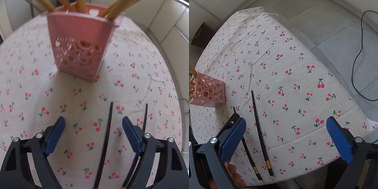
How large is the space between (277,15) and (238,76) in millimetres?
301

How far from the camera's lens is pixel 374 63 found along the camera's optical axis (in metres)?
0.33

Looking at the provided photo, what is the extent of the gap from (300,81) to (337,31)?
1.514ft

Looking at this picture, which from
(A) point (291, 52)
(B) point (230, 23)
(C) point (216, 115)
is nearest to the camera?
(A) point (291, 52)

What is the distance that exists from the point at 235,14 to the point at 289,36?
1.224 feet

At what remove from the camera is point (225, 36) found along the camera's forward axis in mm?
334

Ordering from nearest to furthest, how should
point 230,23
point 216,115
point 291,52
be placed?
point 291,52, point 216,115, point 230,23

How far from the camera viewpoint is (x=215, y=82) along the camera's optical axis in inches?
9.95

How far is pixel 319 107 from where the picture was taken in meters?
0.17

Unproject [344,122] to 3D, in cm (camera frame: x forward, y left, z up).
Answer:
(14.9, -10.2, -4.9)

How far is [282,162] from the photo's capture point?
7.11 inches

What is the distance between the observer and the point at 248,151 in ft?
0.70

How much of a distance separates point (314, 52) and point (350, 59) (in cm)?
17.8

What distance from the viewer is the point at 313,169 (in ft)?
0.51

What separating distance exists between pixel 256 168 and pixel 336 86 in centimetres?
25.3

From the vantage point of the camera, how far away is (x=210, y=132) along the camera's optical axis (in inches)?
11.48

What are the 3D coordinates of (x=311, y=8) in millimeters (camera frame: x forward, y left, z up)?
(507, -183, 577)

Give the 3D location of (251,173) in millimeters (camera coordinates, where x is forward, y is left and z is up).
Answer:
(205, 84, -207)

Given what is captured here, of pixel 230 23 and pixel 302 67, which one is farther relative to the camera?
pixel 230 23

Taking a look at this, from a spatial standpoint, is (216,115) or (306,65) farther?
(216,115)

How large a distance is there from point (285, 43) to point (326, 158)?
0.25 metres

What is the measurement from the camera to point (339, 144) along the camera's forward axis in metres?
0.08

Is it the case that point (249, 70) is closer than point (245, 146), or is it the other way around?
point (245, 146)
